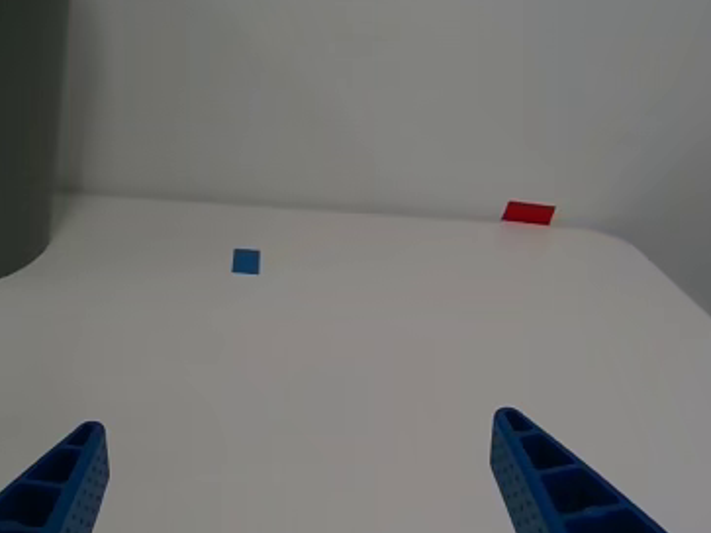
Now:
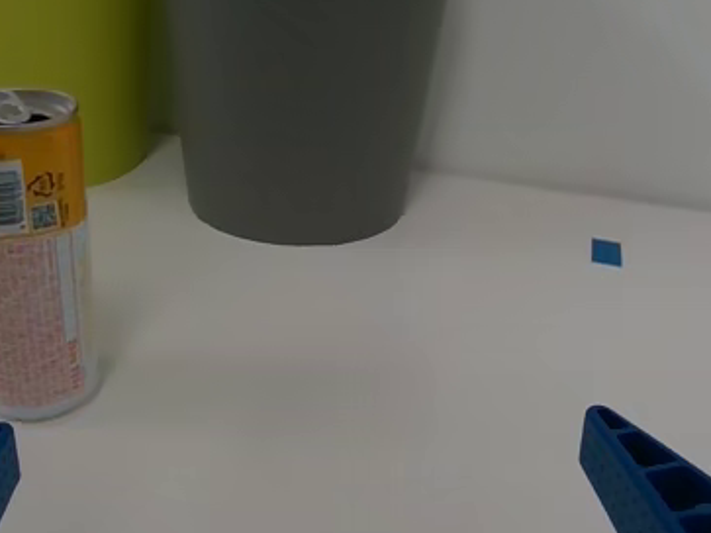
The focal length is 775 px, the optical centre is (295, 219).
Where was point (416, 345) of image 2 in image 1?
[57, 384]
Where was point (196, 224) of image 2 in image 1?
out of view
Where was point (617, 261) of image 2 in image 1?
[256, 269]
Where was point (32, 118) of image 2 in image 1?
out of view
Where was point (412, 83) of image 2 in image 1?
[38, 115]
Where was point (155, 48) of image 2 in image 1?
out of view
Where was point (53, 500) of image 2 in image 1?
out of view
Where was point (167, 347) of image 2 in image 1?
out of view
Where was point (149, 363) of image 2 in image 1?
out of view
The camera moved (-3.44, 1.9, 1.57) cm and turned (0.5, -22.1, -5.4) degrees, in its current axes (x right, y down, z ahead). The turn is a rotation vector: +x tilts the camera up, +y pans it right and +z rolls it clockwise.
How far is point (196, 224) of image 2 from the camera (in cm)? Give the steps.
Match in image 1: out of view, so can't triangulate
Estimated depth ≈ 52.1 cm
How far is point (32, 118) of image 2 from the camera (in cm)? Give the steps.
Match in image 1: out of view, so can't triangulate
Estimated depth ≈ 29.6 cm
